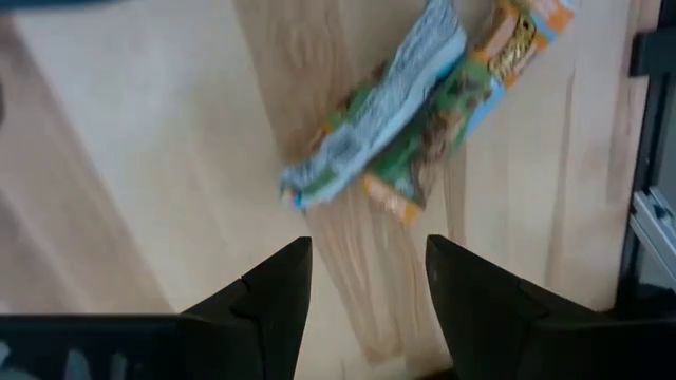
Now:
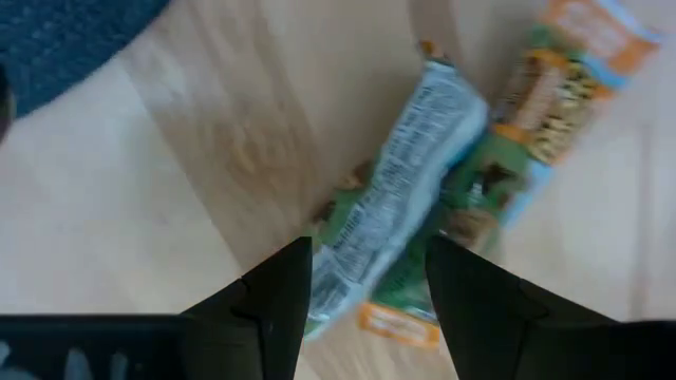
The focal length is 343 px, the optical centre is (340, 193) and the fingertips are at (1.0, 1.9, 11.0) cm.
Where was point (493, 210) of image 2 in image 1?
[465, 106]
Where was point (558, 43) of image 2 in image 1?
[516, 1]
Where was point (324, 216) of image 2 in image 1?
[346, 105]
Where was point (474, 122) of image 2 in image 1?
[457, 46]
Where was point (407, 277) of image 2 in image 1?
[398, 158]
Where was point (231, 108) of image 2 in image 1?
[292, 13]
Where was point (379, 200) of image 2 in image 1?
[386, 94]
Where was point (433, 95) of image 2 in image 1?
[432, 19]
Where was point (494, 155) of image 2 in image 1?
[469, 70]
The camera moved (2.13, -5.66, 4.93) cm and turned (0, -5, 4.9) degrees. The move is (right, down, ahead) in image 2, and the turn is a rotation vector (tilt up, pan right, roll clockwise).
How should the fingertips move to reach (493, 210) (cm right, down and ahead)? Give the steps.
Same point in image 1: (465, 106)
Lens distortion: small
Without the rotation = (465, 106) rotated by (0, 5, -4.9) degrees = (492, 91)
Parallax in y = 91 - 210 = -119 px
Pixels from centre = 91 - 193 = -102 px
Depth = (focal length · move down - pixels from centre · move ahead) / parallax = (343 · (-5.66) - (-102) · 4.93) / (-119) = (-1941.38 - (-502.86)) / (-119) = -1438.52 / (-119) = 12.1 cm
Right of the camera = (x - centre x) · depth / focal length = (493 - 340) · 12.1 / 343 = 5.4 cm
Down from the camera = (y - centre y) · depth / focal length = (210 - 193) · 12.1 / 343 = 0.6 cm
From the fingertips = (right, down, depth) - fingertips = (5.4, 0.6, 12.1) - (1.0, 1.9, 11.0) = (4.4, -1.3, 1.1) cm
Would the fingertips close on that exact spot? no
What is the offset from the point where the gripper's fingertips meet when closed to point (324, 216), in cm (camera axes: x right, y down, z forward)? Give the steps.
Same point in image 1: (346, 105)
Lens distortion: small
Without the rotation = (346, 105) rotated by (0, 5, -4.9) degrees = (368, 103)
Parallax in y = 103 - 216 = -113 px
Pixels from centre = 103 - 193 = -90 px
Depth = (focal length · move down - pixels from centre · move ahead) / parallax = (343 · (-5.66) - (-90) · 4.93) / (-113) = (-1941.38 - (-443.7)) / (-113) = -1497.68 / (-113) = 13.3 cm
Right of the camera = (x - centre x) · depth / focal length = (324 - 340) · 13.3 / 343 = -0.6 cm
Down from the camera = (y - centre y) · depth / focal length = (216 - 193) · 13.3 / 343 = 0.9 cm
From the fingertips = (right, down, depth) - fingertips = (-0.6, 0.9, 13.3) - (1.0, 1.9, 11.0) = (-1.6, -1.0, 2.3) cm
Would the fingertips close on that exact spot? no
